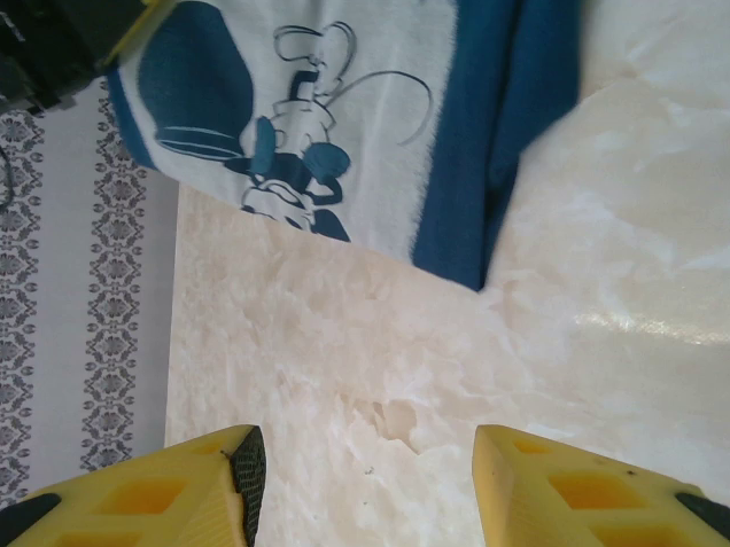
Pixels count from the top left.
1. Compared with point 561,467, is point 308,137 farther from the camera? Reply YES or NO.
YES
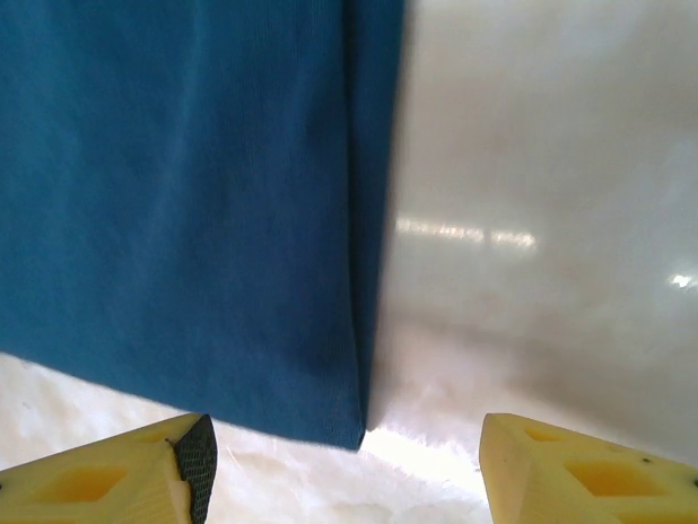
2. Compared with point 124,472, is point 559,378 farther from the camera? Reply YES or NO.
YES
